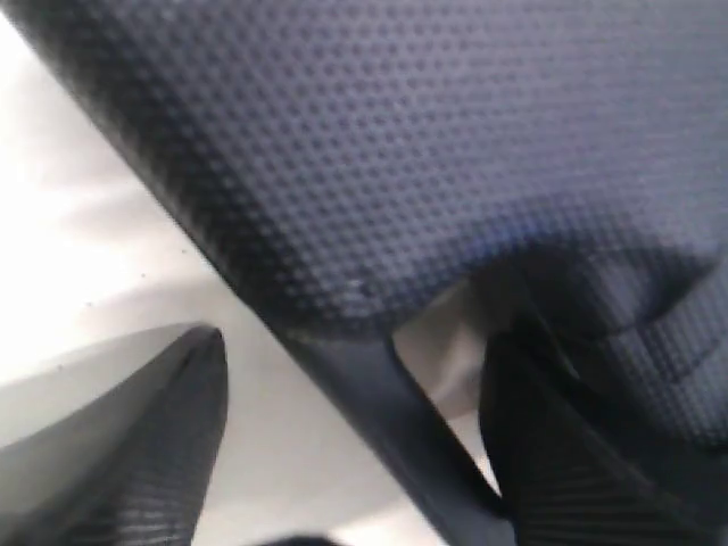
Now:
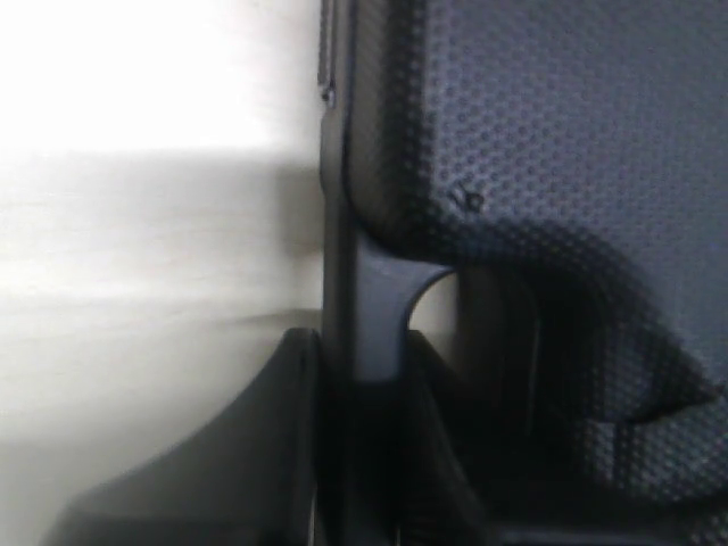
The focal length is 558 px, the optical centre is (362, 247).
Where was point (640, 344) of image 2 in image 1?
moved
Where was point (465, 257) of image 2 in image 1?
moved
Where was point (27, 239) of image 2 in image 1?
out of view
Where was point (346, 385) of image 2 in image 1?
moved
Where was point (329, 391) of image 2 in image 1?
moved
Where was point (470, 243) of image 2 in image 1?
moved
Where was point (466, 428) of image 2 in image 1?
on the gripper
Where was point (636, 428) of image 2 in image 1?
moved
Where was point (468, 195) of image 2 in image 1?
moved
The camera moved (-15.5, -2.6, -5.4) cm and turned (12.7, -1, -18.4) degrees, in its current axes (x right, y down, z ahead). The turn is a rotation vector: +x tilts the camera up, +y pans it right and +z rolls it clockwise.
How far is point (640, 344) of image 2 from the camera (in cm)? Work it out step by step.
In image 1: it moved, so can't triangulate
Depth ≈ 9.0 cm
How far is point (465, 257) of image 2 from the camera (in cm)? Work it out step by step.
In image 1: it moved, so can't triangulate
Depth ≈ 8.7 cm
